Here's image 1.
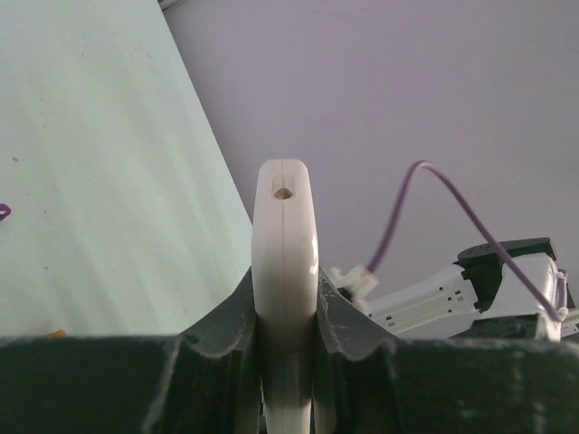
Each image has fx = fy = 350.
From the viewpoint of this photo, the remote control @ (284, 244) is 9.2 cm away.
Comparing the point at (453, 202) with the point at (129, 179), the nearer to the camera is the point at (129, 179).
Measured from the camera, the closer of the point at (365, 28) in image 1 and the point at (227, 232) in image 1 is the point at (227, 232) in image 1.
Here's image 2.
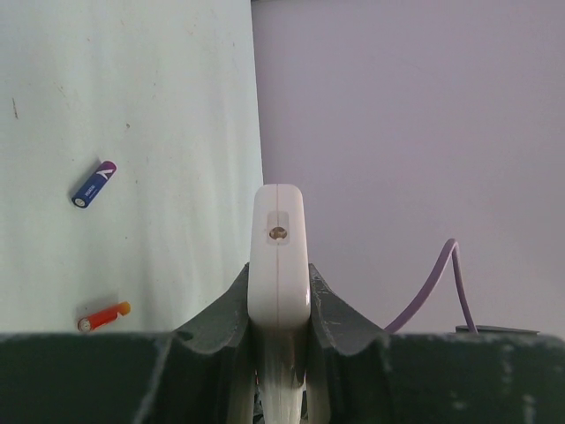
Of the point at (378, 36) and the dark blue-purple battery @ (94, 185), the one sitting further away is the point at (378, 36).
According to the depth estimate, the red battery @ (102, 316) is 23.3 cm from the camera.
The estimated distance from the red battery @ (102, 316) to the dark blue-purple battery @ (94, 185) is 9.0 cm.
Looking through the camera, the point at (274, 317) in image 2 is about 9.2 cm away.
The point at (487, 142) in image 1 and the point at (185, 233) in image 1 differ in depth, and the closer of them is the point at (185, 233) in image 1.
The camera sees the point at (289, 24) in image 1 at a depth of 80.3 cm.
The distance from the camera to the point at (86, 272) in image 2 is 23.0 cm.
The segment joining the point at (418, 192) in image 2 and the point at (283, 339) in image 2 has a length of 77.7 cm.
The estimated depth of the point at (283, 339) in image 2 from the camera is 9.6 cm.
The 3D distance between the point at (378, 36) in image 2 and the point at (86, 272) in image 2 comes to 80.6 cm.
